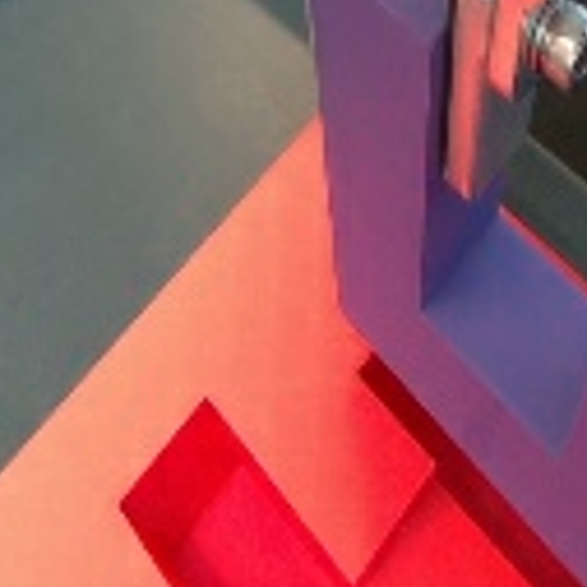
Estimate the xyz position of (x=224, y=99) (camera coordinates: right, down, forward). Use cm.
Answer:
(-3.2, -6.8, 33.7)

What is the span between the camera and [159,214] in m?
0.318

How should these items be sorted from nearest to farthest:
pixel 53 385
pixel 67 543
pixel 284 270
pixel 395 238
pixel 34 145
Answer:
pixel 395 238 → pixel 67 543 → pixel 284 270 → pixel 53 385 → pixel 34 145

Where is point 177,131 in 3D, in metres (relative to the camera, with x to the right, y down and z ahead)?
(-0.052, -0.056, 0.334)

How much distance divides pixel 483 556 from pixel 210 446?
9.0 centimetres

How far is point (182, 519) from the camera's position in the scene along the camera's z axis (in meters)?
0.246

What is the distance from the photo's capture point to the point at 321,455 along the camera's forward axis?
0.688 ft

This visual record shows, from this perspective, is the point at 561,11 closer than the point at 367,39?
Yes

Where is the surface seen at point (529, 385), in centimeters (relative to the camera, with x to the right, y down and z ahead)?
(5.5, 1.6, 16.4)

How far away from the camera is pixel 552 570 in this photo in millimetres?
225

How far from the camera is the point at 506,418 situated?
0.166 m

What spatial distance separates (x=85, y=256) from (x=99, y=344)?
0.034m

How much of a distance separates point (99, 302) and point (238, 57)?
0.109 meters

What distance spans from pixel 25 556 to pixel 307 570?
8.5 centimetres

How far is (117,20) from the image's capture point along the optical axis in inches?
14.48

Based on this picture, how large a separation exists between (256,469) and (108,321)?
10.6 centimetres

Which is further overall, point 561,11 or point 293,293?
point 293,293

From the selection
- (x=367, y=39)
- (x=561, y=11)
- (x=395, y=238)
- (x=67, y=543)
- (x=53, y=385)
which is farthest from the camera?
(x=53, y=385)

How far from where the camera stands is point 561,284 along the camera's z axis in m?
0.174

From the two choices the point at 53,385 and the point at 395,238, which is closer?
the point at 395,238

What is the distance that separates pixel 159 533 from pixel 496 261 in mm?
129

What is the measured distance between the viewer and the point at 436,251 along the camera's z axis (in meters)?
0.163

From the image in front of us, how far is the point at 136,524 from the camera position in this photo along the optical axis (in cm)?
22.7
